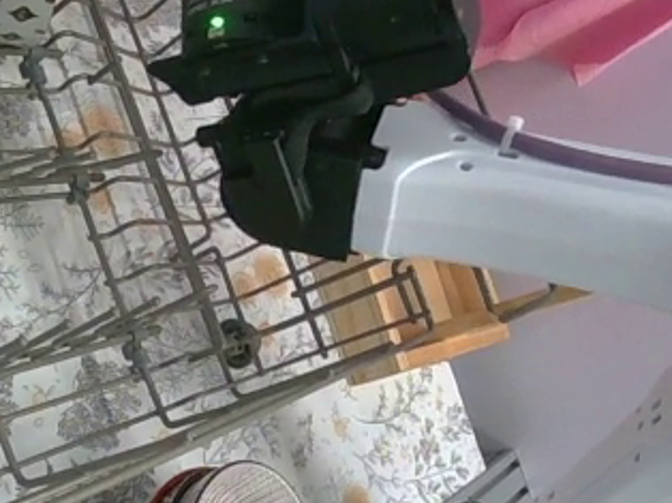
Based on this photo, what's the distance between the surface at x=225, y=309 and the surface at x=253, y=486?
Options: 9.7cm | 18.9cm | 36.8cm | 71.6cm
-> 18.9cm
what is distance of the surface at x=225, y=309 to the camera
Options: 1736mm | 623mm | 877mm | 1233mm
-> 623mm
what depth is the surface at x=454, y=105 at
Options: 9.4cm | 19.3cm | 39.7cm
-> 39.7cm
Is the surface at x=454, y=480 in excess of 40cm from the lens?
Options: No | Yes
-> Yes
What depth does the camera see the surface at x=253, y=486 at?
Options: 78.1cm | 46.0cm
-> 46.0cm
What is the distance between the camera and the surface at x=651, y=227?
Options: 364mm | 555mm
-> 364mm
